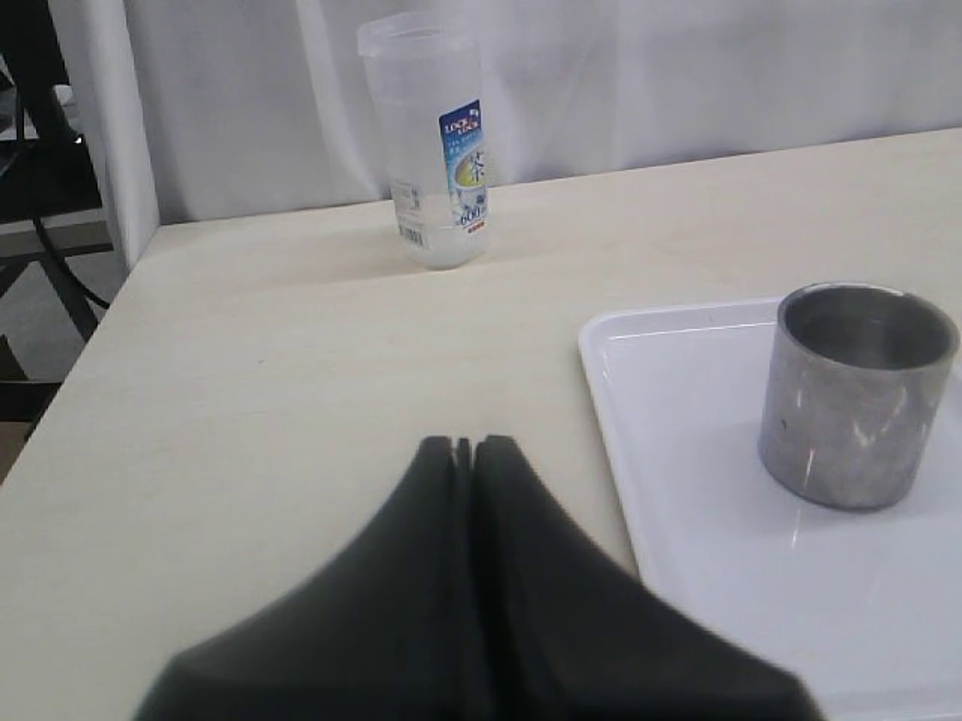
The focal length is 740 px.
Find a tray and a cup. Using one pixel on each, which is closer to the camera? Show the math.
Tray: pixel (677, 436), depth: about 39.2 cm
Cup: pixel (856, 394), depth: about 31.6 cm
Comparison: 31.6 < 39.2
Answer: cup
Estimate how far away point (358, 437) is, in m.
0.413
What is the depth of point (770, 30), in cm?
63.4
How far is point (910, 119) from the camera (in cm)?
69.2
